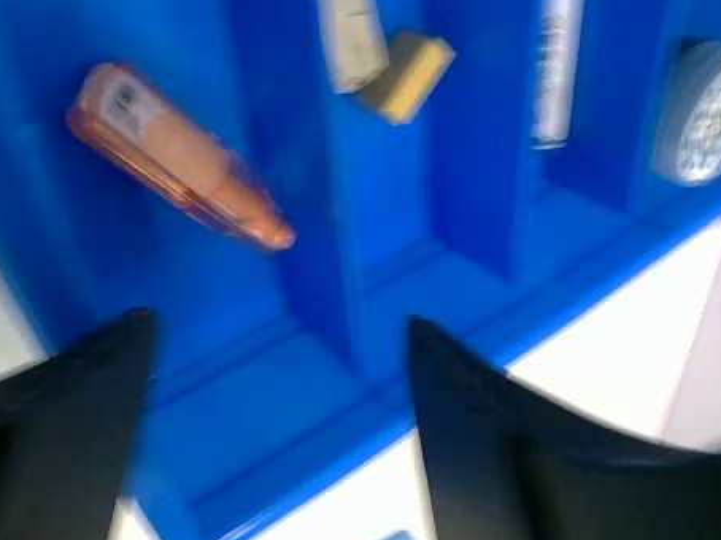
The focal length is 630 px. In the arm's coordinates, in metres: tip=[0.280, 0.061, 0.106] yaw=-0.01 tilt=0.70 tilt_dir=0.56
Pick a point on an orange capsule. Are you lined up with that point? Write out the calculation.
Orange capsule: pixel (181, 159)
Spot straight below the gripper: (132, 195)
Offset right in the image ≈ 0.008 m
Offset up in the image ≈ 0.020 m
Image right, in the arm's axes = (cos(yaw), sin(yaw)) = (cos(-0.01), sin(-0.01)) = (1.000, -0.010)
Image up, in the arm's axes = (-sin(yaw), cos(yaw)) = (0.010, 1.000)
Move = offset right × image right + offset up × image up = 0.008 × (1.000, -0.010) + 0.020 × (0.010, 1.000) = (0.008, 0.020) m
New position = tip + move = (0.280, 0.061) + (0.008, 0.020) = (0.288, 0.081) m
Length of the move = √(0.008² + 0.020²) = 0.022 m
Lined up (within 0.02 m)? 0.022 ≥ 0.02, so no
